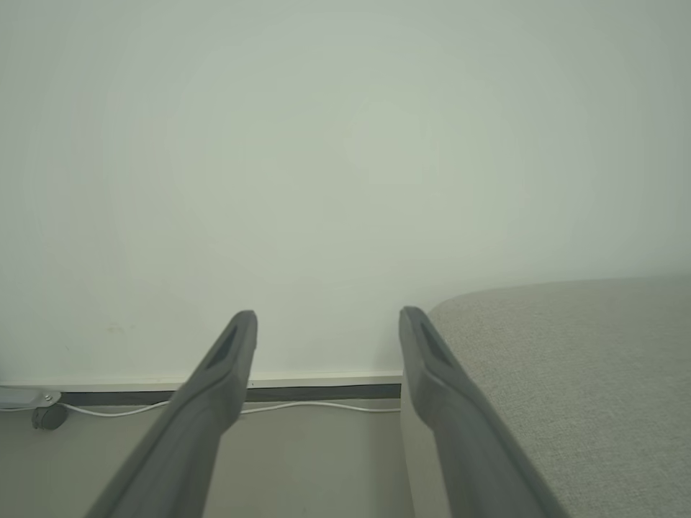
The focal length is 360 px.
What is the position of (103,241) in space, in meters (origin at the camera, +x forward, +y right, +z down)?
(0.571, -0.414, -0.030)

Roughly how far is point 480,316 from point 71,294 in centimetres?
69.9

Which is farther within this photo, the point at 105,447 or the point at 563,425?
the point at 105,447

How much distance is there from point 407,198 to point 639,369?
34.1 centimetres

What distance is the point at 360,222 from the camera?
565mm

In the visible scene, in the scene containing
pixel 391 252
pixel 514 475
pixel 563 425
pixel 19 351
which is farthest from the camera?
pixel 19 351

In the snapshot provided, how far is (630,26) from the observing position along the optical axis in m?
0.436

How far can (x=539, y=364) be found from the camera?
1.083ft

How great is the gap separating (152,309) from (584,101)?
29.96 inches

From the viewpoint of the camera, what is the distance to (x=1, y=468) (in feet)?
2.020

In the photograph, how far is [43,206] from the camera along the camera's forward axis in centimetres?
53.9

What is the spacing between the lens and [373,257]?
0.596m

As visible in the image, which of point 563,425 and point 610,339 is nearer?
point 563,425

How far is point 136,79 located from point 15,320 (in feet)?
1.847

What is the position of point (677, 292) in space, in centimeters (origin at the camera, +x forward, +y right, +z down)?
(40.6, 36.9, 3.7)

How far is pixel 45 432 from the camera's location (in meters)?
0.690

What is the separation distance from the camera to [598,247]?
1.936ft

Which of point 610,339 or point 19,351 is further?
point 19,351

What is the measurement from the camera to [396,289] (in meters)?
0.628

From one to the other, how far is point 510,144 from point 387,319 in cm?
34.8

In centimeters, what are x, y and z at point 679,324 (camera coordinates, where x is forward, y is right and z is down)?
(35.1, 32.0, 6.3)

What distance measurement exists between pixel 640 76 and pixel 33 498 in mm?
1150

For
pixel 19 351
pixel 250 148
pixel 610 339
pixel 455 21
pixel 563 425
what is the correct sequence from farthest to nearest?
pixel 19 351 > pixel 250 148 > pixel 455 21 > pixel 610 339 > pixel 563 425
